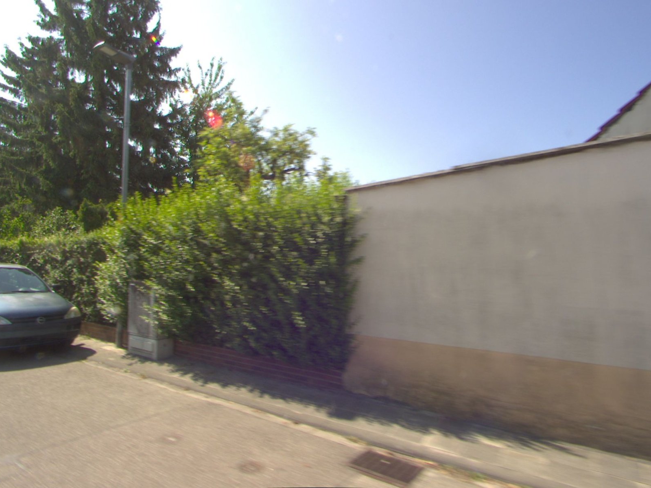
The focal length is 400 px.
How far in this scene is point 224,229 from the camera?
5302mm

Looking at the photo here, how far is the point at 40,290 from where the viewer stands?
22.4 feet

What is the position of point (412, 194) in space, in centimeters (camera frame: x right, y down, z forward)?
(93, -51, 431)

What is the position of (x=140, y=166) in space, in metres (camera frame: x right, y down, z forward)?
(-10.61, -4.30, 22.72)

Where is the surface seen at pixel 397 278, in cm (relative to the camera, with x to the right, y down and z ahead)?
(78, 36, 436)

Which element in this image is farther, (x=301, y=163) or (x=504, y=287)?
(x=301, y=163)

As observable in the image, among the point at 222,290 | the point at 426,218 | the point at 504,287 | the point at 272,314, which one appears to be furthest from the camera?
the point at 222,290

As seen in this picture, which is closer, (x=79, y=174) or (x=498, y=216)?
(x=498, y=216)

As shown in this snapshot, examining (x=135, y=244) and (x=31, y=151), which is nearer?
(x=135, y=244)

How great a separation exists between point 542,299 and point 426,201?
1.40 meters

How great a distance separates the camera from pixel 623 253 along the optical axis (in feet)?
10.9

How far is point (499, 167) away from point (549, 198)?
528 mm

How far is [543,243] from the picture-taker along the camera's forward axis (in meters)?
3.63

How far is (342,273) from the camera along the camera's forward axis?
4.63m

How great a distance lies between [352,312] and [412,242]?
101 cm

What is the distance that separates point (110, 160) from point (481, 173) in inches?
753

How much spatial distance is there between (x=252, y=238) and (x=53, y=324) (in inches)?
148

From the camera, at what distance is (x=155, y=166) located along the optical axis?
71.4 feet

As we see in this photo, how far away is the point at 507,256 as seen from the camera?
149 inches

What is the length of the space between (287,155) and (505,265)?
3.81 meters

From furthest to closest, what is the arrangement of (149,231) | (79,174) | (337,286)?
(79,174)
(149,231)
(337,286)

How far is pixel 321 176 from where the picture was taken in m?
6.49

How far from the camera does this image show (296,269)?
4847 mm
